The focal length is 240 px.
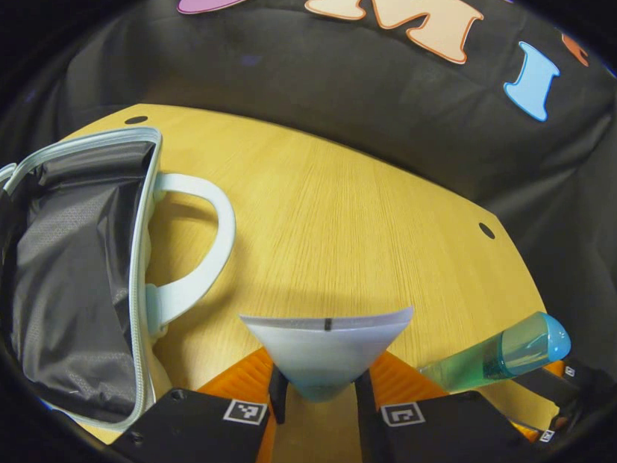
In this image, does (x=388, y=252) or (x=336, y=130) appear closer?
(x=388, y=252)

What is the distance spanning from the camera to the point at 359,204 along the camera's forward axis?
333 mm

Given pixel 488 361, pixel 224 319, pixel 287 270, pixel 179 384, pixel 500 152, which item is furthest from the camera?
pixel 500 152

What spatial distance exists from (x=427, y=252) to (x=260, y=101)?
45.2cm

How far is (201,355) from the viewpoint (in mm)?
137

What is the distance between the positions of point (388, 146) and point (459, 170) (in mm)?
188

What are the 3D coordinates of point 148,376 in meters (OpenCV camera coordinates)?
(-0.082, 0.078, 0.076)

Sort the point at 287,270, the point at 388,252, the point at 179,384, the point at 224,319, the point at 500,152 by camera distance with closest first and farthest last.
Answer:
1. the point at 179,384
2. the point at 224,319
3. the point at 287,270
4. the point at 388,252
5. the point at 500,152

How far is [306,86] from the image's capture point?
38.9 centimetres

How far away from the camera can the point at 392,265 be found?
260 mm

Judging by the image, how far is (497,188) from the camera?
459mm

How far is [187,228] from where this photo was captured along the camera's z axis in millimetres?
218

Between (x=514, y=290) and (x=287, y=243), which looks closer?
(x=287, y=243)

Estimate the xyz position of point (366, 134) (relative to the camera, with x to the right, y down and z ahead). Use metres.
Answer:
(0.116, -0.230, 0.448)

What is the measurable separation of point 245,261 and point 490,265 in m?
0.400

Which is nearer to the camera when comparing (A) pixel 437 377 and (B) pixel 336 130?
(A) pixel 437 377

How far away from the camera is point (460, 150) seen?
0.424 metres

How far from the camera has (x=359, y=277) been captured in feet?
0.763

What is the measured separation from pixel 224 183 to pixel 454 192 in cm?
52.1

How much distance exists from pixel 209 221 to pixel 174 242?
45 millimetres

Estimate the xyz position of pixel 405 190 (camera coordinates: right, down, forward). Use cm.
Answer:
(18.2, -9.2, 42.1)

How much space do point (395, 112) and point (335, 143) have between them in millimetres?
149

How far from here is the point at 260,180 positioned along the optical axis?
31.2cm
